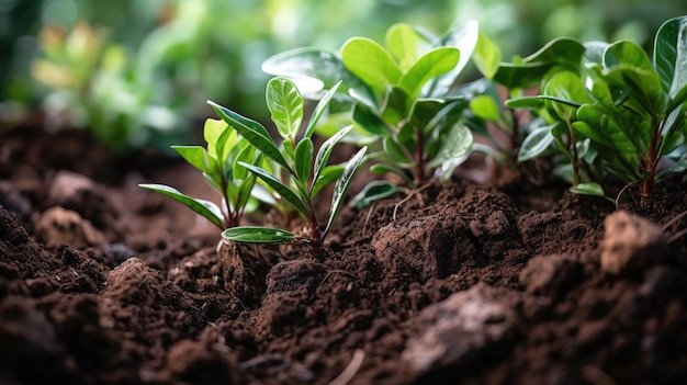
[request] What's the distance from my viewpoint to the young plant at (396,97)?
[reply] about 49.6 centimetres
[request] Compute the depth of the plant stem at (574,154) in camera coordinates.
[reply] about 49.2 centimetres
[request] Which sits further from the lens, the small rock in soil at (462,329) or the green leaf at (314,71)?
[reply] the green leaf
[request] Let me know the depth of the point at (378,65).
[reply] about 50.1 centimetres
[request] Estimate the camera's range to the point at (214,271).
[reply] about 49.5 centimetres
